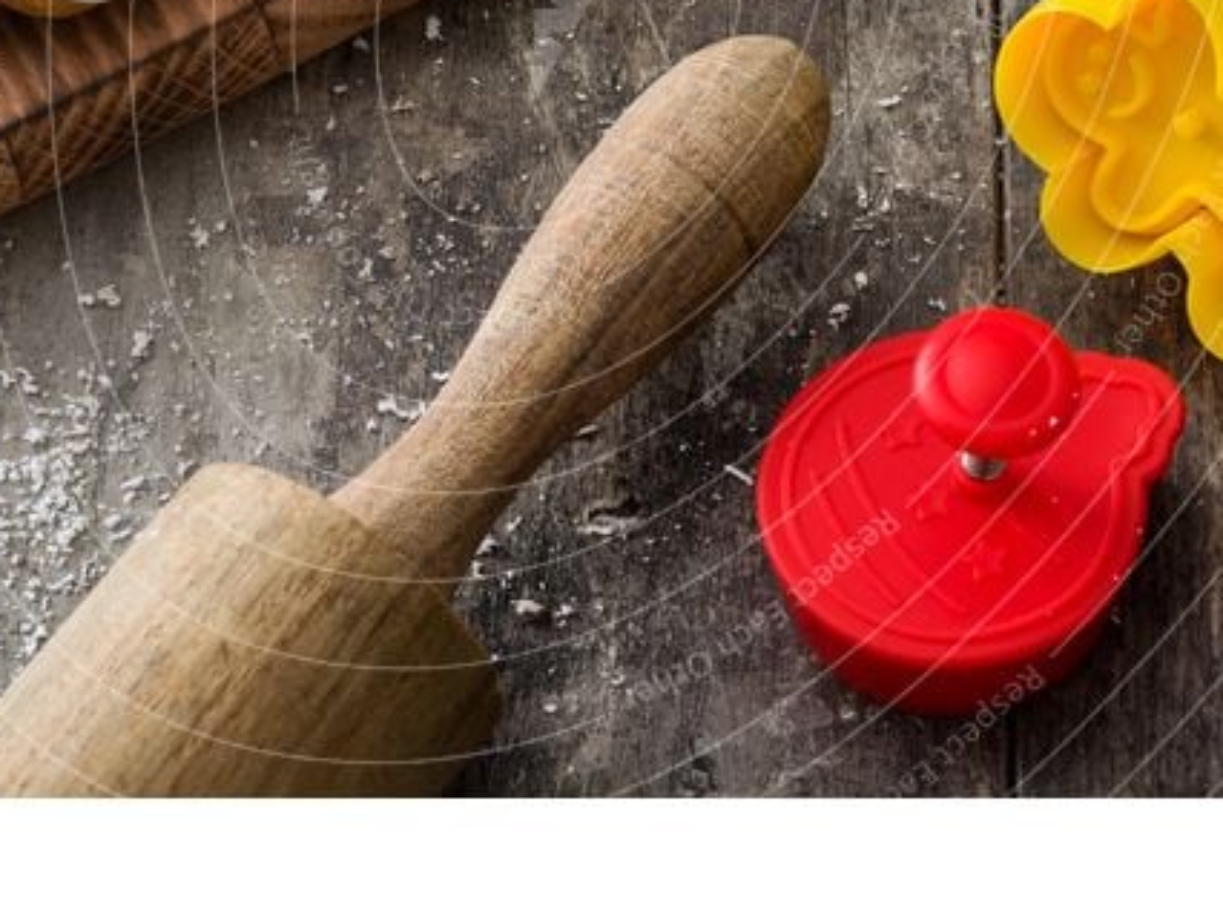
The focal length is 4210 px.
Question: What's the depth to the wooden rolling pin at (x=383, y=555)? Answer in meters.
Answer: Maybe 0.608 m.

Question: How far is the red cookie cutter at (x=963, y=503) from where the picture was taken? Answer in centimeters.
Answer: Depth: 63.6 cm.

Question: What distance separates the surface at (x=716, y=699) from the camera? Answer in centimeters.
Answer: I'd estimate 64.8 cm.

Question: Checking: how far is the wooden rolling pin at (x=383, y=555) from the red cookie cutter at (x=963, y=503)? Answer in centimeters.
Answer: I get 9.1 cm.

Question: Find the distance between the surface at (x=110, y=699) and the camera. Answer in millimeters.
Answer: Looks like 594 mm.

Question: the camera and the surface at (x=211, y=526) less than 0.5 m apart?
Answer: No.

